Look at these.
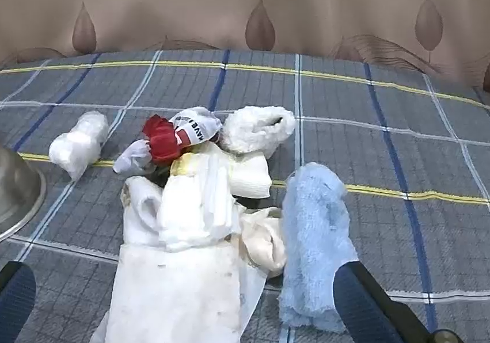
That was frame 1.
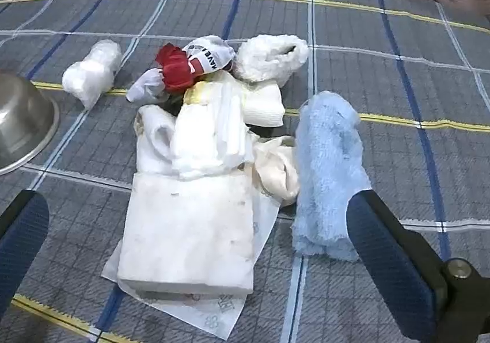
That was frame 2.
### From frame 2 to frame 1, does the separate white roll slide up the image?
no

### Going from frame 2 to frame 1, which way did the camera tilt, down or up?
up

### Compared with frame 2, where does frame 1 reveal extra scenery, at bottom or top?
top

